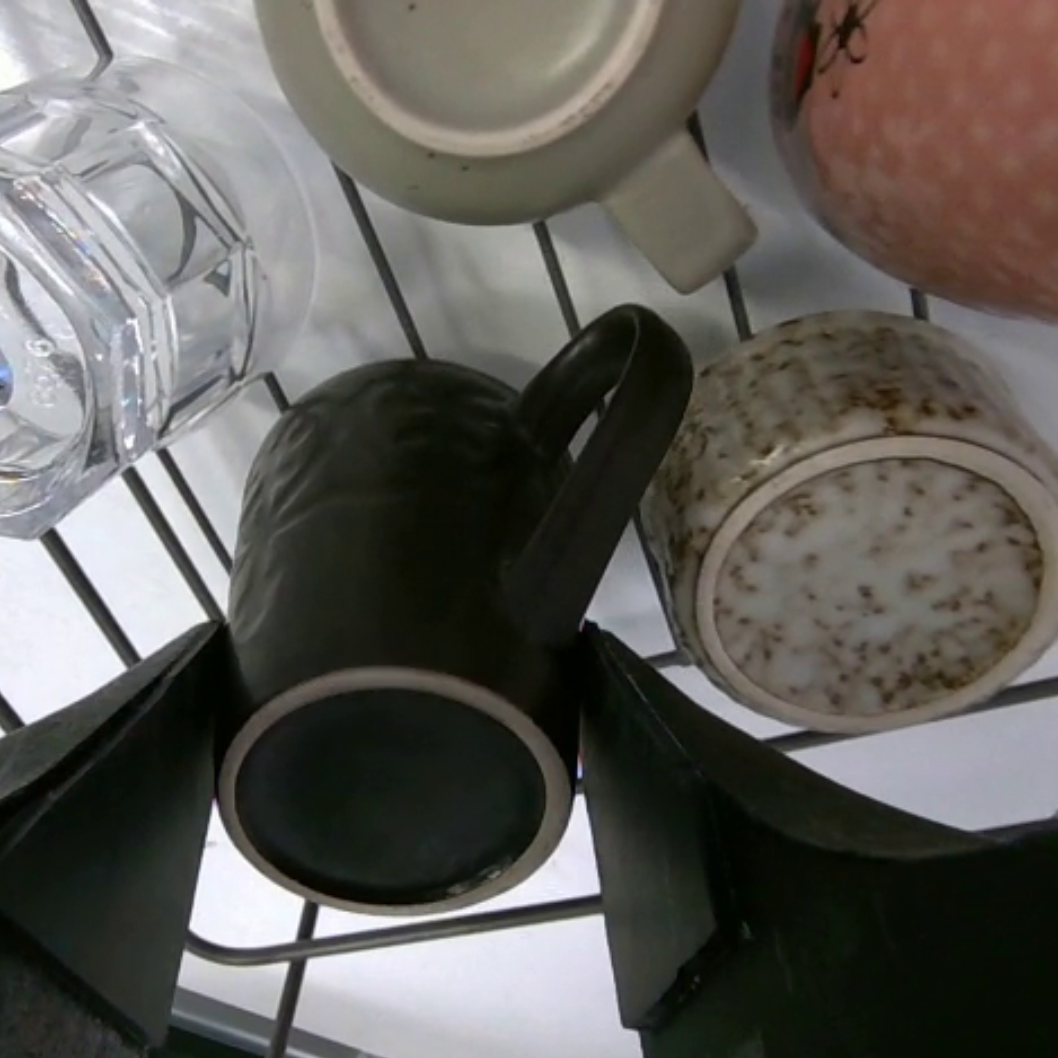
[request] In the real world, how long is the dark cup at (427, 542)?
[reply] ~9.0 cm
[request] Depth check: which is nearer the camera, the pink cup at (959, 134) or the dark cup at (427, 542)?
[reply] the pink cup
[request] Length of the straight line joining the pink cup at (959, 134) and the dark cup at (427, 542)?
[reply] ~7.7 cm
